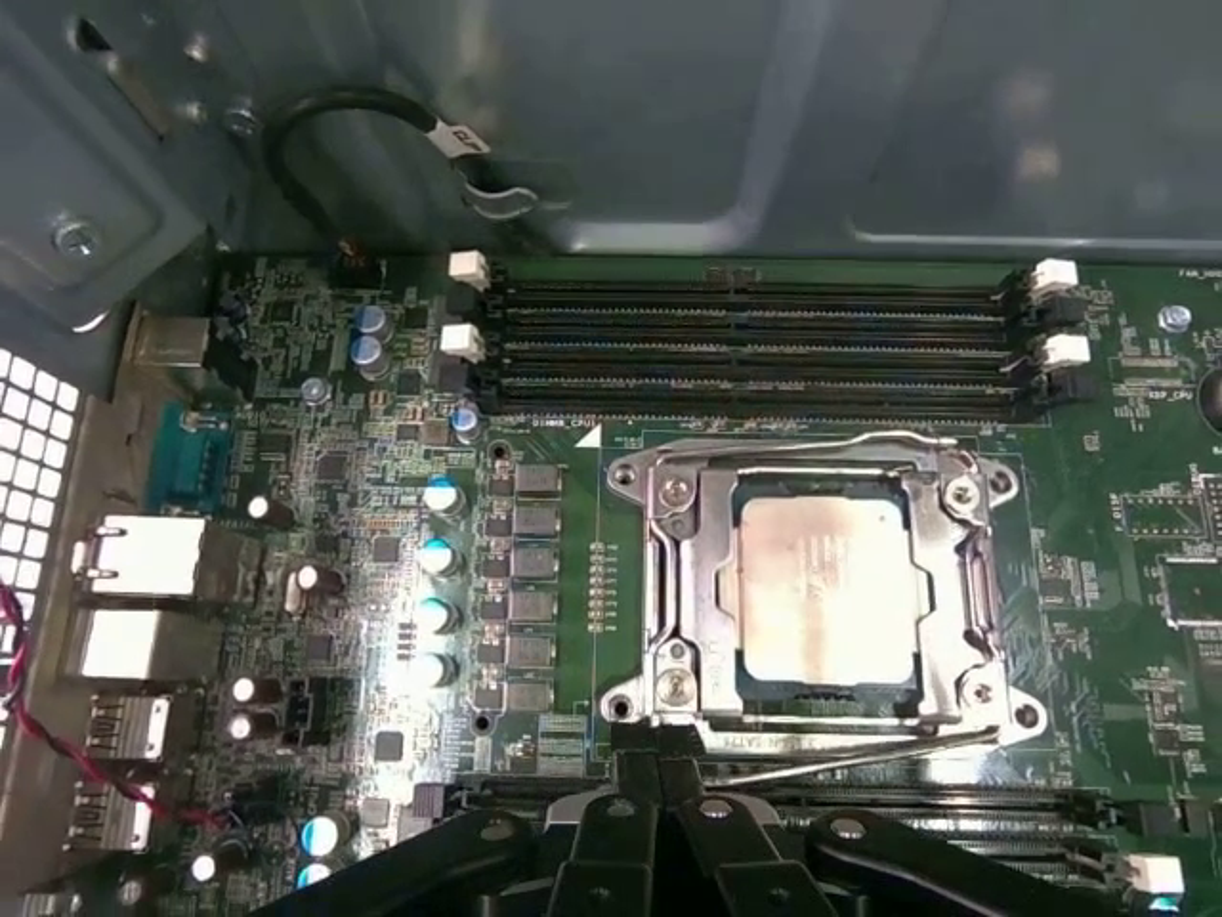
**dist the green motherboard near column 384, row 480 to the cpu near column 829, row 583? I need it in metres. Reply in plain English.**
It comes to 0.114 m.

